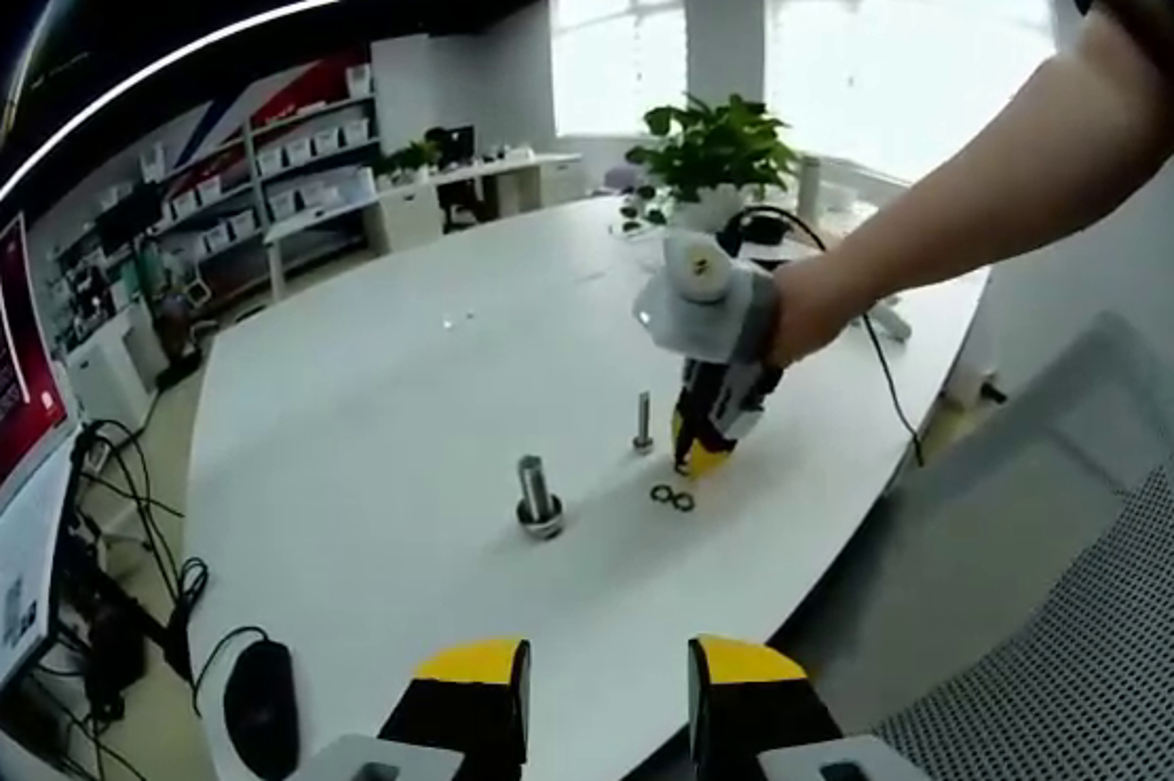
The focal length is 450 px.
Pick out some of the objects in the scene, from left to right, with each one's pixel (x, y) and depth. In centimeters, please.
white storage bin: [271, 159]; 327.0 cm
white storage bin: [326, 142]; 358.2 cm
white storage bin: [353, 131]; 371.0 cm
white desk: [524, 172]; 319.5 cm
large metal bolt: [539, 511]; 33.0 cm
green potted plant: [702, 161]; 87.0 cm

